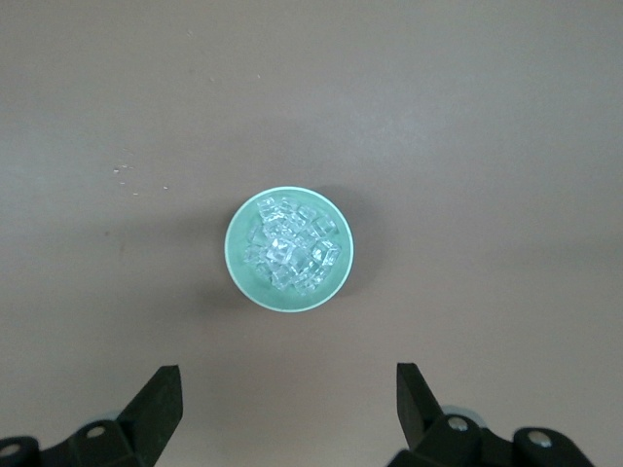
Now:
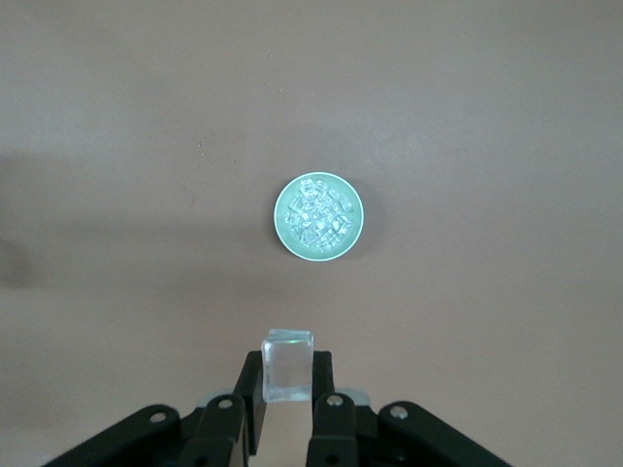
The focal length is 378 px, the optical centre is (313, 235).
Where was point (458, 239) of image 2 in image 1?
[491, 248]
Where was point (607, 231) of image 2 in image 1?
out of view
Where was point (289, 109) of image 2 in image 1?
[228, 102]
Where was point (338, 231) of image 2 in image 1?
[321, 262]
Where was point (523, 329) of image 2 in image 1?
[595, 355]
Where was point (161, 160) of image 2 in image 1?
[66, 199]
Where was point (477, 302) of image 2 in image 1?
[527, 328]
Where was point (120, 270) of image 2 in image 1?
[41, 353]
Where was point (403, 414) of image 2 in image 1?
on the gripper
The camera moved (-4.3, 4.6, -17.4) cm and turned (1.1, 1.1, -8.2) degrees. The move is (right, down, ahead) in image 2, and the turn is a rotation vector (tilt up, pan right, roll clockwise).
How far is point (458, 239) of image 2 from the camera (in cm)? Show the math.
In image 1: (491, 248)
Lens distortion: small
Without the rotation = (491, 248) rotated by (-1.1, -1.1, 8.2) degrees = (478, 280)
Disparity in y = 280 - 239 = 41 px
Pixels from centre = 280 - 235 = 45 px
Depth = (focal length * move down - pixels from centre * move ahead) / disparity = (378 * 4.6 - 45 * (-17.4)) / 41 = (1738.8 - (-783)) / 41 = 2521.8 / 41 = 61.5 cm
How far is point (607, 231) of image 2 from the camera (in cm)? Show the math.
In image 1: out of view, so can't triangulate
Depth by eye ~ 61.4 cm
